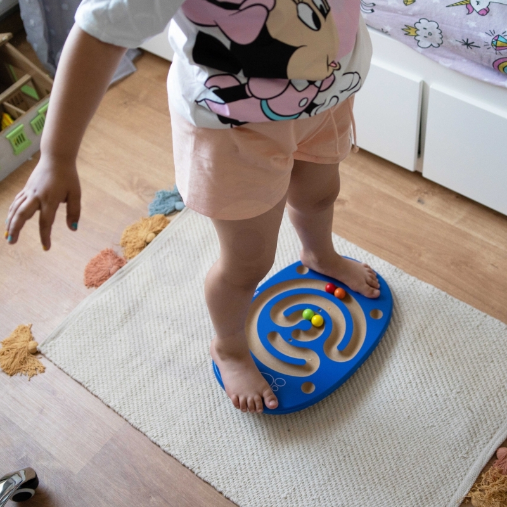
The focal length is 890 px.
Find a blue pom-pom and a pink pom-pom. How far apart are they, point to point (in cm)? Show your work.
Blue pom-pom: at (166, 203), depth ~ 177.2 cm
Pink pom-pom: at (102, 267), depth ~ 169.5 cm
Difference across the image ~ 17.1 cm
Depth difference = 177.2 - 169.5 = 7.7 cm
Total distance = sqrt(difference across the image**2 + depth difference**2) = sqrt(17.1**2 + 7.7**2) = 18.8 cm
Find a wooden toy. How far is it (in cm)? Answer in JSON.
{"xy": [307, 343], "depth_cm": 153.1}
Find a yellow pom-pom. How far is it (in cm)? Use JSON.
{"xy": [141, 234], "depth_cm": 173.0}
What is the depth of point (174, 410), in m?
1.519
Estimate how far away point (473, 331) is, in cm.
154.4
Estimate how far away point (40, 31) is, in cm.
193.1
